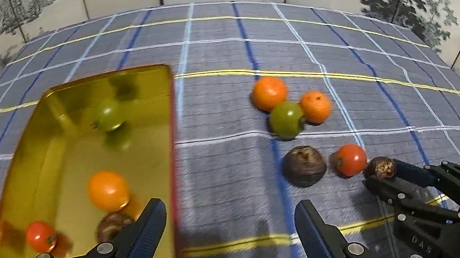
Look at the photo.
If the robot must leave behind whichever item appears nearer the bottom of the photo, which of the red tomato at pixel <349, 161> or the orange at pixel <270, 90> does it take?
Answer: the orange
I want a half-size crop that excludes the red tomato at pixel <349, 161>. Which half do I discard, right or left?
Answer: right
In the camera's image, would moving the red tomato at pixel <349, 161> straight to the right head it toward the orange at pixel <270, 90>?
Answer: no
